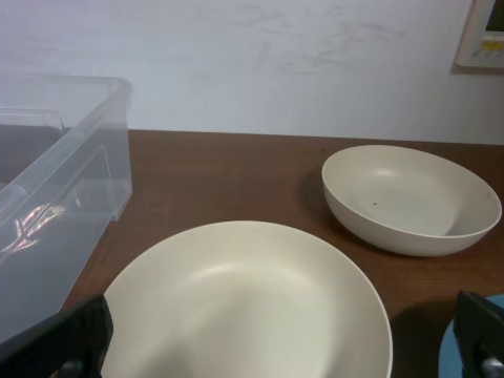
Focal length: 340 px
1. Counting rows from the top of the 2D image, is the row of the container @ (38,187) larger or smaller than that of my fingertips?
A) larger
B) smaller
B)
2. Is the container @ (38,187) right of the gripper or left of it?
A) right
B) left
B)
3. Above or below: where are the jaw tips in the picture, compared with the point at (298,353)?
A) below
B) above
B)
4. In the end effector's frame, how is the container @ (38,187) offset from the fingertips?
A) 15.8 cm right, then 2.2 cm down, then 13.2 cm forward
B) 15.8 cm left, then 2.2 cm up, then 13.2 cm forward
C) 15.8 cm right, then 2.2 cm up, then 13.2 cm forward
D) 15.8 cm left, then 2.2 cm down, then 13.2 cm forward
D)
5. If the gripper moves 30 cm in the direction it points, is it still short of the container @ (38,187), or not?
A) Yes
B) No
B)
